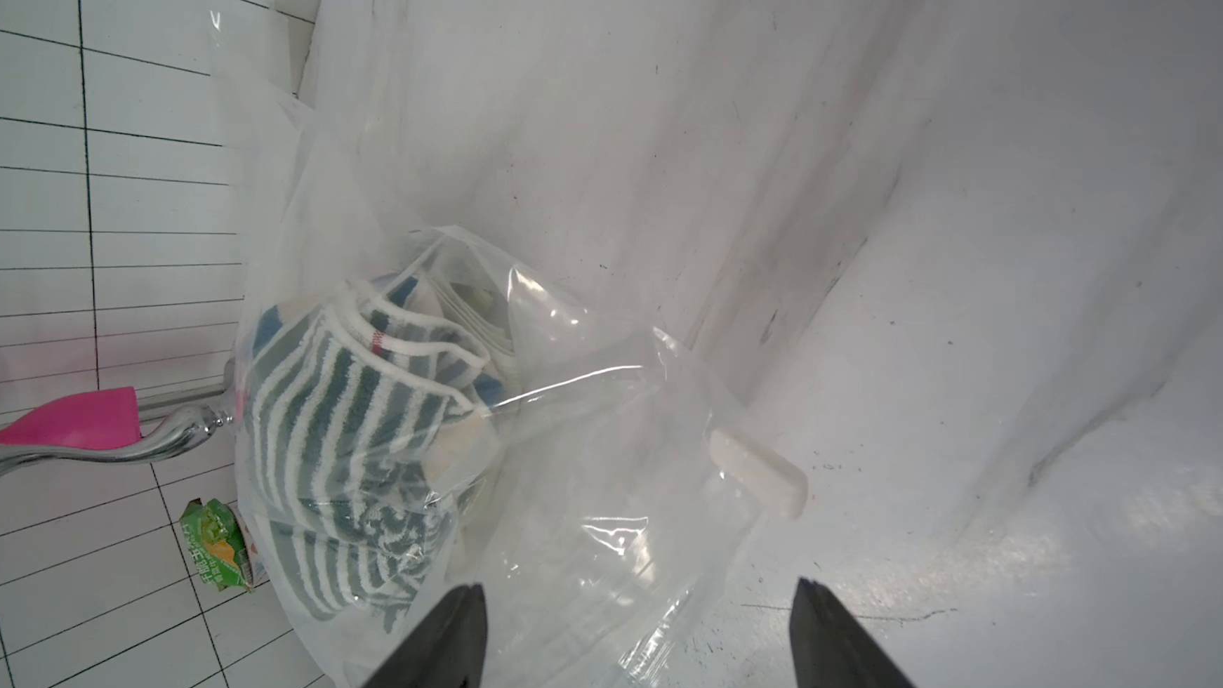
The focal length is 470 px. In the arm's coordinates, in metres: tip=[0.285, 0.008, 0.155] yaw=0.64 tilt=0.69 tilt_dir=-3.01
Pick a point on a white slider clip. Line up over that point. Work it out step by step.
White slider clip: at (759, 471)
Where the gripper would land: (829, 424)
Gap right in the image ~ -0.032 m
Gap up in the image ~ -0.028 m
Image right, in the arm's axes = (cos(yaw), sin(yaw)) = (cos(0.64), sin(0.64)) = (0.802, 0.597)
Image up, in the arm's axes = (-sin(yaw), cos(yaw)) = (-0.597, 0.802)
Move = gap right * image right + gap up * image up = -0.032 * (0.802, 0.597) + (-0.028) * (-0.597, 0.802) = (-0.009, -0.042) m
Goal = tip + move = (0.285, 0.008) + (-0.009, -0.042) = (0.276, -0.034) m
Length of the move = sqrt((-0.009)**2 + (-0.042)**2) = 0.043 m
Lined up before moving (within 0.02 m)? 0.043 >= 0.02, so no
